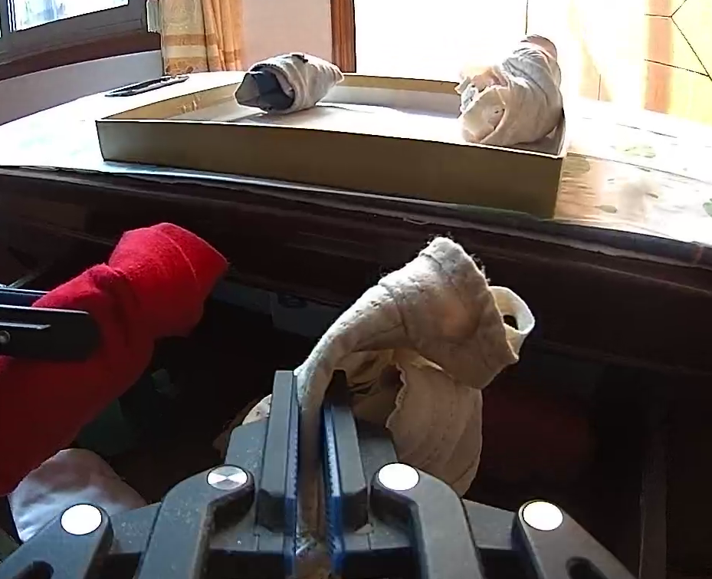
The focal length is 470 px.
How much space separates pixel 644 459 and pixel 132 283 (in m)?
0.222

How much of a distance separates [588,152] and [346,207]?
20.9 centimetres

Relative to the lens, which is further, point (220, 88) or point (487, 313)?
point (220, 88)

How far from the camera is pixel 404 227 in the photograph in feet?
0.612

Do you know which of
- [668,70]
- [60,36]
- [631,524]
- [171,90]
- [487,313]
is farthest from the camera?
[60,36]

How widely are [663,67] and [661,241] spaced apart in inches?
38.38

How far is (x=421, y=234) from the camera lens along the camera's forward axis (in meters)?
0.185

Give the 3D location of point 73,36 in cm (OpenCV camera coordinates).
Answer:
(-79.9, -72.9, 103.8)

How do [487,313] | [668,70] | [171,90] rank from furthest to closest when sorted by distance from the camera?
[668,70] → [171,90] → [487,313]

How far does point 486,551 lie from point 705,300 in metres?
0.146

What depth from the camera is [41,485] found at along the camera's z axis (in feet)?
0.651

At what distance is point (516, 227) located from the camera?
177mm

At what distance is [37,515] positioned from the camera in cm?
18.3

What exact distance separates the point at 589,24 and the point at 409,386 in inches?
53.22

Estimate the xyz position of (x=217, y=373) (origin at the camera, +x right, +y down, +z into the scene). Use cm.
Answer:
(-9.5, 5.9, 31.3)

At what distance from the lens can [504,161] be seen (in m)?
0.174

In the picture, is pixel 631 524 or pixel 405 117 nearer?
pixel 631 524

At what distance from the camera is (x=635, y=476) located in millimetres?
168

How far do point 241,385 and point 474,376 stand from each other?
0.736ft

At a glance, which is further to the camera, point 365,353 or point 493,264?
point 493,264

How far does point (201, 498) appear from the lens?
0.231 ft

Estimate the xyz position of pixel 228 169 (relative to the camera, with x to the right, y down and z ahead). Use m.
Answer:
(-0.064, -0.061, 0.228)

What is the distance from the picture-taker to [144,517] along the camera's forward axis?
67 millimetres
